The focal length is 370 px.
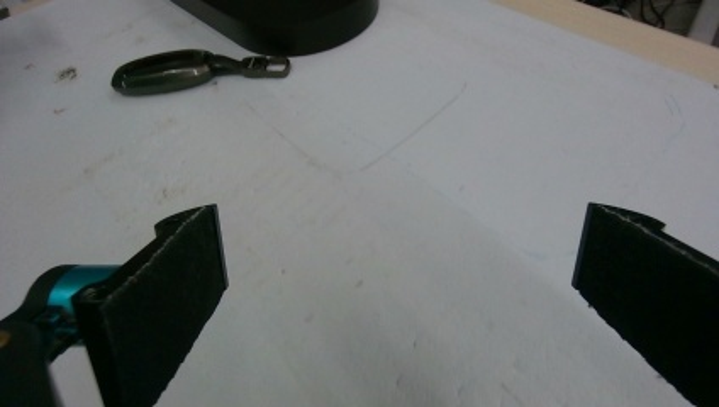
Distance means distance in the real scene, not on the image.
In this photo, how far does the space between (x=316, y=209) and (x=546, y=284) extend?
13.7 cm

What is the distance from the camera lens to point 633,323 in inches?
3.03

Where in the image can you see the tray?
(289,21)

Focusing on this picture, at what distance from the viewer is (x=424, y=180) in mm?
236

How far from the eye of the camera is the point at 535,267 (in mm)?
198

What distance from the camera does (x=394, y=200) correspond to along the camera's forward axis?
0.752ft

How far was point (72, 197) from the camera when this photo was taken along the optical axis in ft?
0.838

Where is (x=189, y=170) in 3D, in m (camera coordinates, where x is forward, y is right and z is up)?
(0.259, -0.120, 0.023)

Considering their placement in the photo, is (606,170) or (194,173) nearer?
(606,170)

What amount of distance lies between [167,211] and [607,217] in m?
0.240

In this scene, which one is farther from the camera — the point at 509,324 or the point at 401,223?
the point at 401,223

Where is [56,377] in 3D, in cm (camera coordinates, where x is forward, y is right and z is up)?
(18.7, -15.4, -8.9)

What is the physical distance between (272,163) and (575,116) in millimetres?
214

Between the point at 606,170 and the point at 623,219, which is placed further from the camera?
the point at 606,170

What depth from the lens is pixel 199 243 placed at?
0.271ft

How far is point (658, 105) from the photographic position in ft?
0.833

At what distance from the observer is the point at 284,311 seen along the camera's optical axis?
0.196 m

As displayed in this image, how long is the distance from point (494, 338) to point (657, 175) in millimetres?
149

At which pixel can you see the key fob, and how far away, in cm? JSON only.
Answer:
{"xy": [168, 70], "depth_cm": 30.2}
